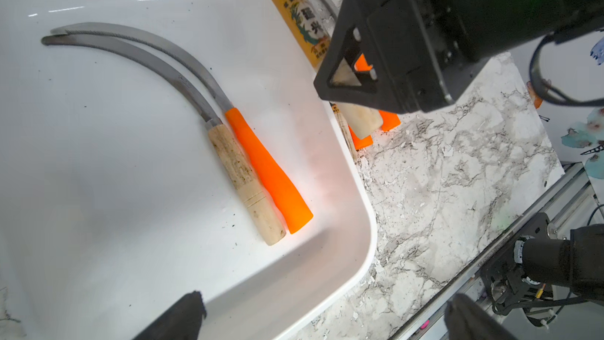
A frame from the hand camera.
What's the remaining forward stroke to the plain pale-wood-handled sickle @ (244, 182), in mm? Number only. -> 158
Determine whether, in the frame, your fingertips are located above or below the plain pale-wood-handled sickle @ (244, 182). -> below
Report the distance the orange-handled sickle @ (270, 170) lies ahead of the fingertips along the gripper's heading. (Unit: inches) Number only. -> 7.1
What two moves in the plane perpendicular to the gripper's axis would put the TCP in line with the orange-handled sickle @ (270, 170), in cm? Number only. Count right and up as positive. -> (-5.4, -4.5)
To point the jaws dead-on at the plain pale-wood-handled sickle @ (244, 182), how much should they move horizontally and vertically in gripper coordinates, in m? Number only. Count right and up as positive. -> (-0.078, -0.045)
